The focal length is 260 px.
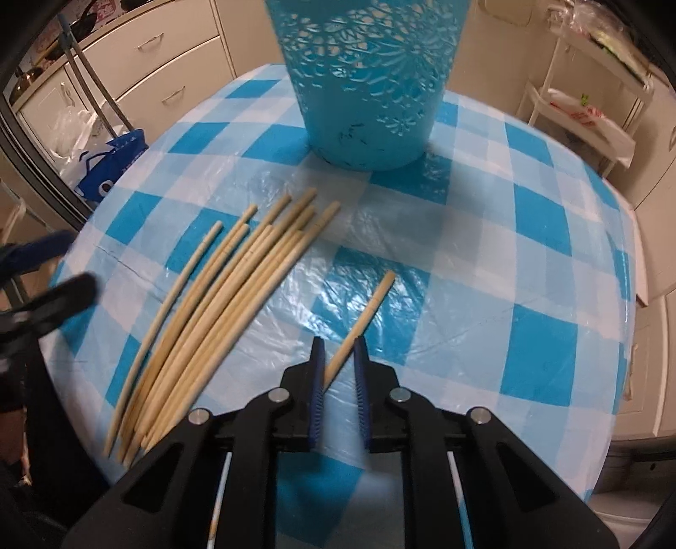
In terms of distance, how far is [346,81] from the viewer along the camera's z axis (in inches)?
4.35

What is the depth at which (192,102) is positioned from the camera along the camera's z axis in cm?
91.5

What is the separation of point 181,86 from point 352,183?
131.6cm

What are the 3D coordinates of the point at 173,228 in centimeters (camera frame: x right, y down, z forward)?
(-12.9, -4.2, 16.9)

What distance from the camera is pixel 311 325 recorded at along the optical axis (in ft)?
0.446

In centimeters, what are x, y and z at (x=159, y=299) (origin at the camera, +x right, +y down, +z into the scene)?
(-12.3, 1.1, 14.5)

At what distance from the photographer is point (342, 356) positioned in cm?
12.7

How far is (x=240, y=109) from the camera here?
23.7 centimetres

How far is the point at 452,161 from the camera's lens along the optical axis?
0.183 m

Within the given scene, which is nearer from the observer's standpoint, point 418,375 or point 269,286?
point 418,375

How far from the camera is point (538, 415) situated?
0.331 feet

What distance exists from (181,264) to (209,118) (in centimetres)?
20.5

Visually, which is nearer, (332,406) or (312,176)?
(332,406)

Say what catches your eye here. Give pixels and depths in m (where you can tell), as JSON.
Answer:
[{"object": "blue lace-pattern plastic basket", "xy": [368, 80]}, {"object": "checked table", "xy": [528, 254], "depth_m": 0.146}, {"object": "white shelf rack", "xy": [587, 97]}]

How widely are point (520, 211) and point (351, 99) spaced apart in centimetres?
14.7

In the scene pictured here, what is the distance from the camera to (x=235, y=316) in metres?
0.137

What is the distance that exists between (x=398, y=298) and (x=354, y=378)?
0.049 meters

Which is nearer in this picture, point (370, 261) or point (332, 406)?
point (332, 406)
